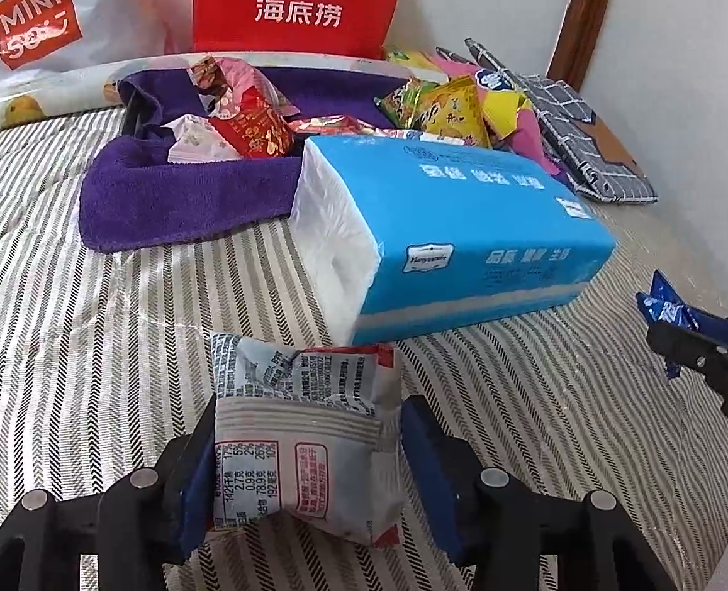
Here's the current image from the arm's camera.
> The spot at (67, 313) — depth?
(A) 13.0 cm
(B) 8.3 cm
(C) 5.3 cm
(A)
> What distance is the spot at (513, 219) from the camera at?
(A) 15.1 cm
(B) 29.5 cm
(A)
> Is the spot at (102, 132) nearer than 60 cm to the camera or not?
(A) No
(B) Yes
(B)
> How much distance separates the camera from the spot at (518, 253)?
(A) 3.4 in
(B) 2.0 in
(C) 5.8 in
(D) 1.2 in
(C)
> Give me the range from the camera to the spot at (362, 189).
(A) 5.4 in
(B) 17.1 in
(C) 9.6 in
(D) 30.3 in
(A)
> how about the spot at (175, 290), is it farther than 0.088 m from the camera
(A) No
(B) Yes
(B)
